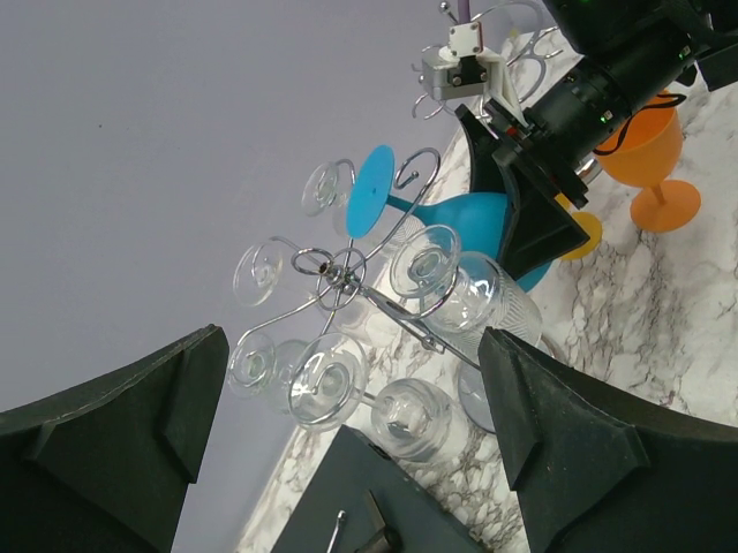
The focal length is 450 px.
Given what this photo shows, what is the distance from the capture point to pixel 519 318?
324 millimetres

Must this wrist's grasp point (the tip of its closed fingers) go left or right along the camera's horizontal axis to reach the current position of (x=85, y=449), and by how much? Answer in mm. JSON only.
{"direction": "left", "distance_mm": 44}

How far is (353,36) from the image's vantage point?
0.724 metres

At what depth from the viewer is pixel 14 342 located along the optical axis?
544 millimetres

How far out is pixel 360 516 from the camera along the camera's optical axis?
0.595 metres

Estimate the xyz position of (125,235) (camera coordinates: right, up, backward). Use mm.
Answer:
(-327, 62, -592)

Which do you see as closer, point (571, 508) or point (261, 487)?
point (571, 508)

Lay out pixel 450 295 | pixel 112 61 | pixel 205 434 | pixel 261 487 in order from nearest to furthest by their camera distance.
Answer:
pixel 205 434
pixel 450 295
pixel 112 61
pixel 261 487

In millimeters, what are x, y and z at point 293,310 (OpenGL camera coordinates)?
(-133, -47, -759)

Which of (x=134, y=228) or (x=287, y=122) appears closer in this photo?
(x=134, y=228)

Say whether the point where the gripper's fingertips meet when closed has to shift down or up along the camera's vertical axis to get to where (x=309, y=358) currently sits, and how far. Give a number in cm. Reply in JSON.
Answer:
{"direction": "down", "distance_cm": 3.8}

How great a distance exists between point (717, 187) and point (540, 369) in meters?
0.572

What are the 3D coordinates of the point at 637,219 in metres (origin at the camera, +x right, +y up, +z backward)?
(0.335, 0.080, -0.568)

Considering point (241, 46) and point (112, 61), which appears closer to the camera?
point (112, 61)

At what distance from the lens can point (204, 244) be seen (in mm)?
659

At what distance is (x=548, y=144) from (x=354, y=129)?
504 mm

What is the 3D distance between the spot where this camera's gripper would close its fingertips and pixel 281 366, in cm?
25.3

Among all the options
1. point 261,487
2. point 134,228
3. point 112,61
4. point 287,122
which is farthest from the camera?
point 261,487

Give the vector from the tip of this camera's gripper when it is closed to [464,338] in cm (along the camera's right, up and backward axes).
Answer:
(7.0, -2.0, -16.5)

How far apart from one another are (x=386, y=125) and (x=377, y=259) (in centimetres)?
24.4

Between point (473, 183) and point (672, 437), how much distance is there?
37.2cm

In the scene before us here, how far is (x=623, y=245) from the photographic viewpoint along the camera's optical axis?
0.568m

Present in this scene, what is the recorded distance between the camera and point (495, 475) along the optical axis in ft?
1.803

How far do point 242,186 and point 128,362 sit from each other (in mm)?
300

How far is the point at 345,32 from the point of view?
714mm

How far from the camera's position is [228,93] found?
62.9 cm

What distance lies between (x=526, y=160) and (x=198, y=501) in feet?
2.457
